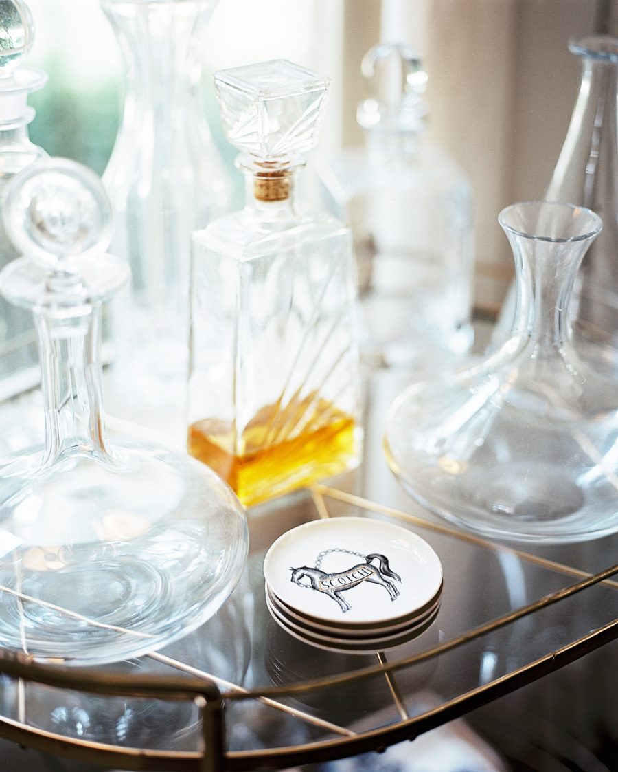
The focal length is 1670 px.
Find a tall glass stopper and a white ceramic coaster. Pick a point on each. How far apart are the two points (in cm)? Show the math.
Tall glass stopper: at (272, 118), depth ~ 95.2 cm
White ceramic coaster: at (353, 571), depth ~ 94.1 cm
Difference across the image ~ 26.1 cm
Depth difference = 95.2 - 94.1 = 1.1 cm
Distance = sqrt(difference across the image**2 + depth difference**2) = sqrt(26.1**2 + 1.1**2) = 26.1 cm
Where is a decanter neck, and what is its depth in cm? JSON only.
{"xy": [71, 381], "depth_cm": 90.0}
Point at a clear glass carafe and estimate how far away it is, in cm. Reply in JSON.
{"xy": [272, 304], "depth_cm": 101.6}
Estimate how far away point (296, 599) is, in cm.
91.9
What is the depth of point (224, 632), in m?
0.926
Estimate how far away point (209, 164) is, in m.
1.118
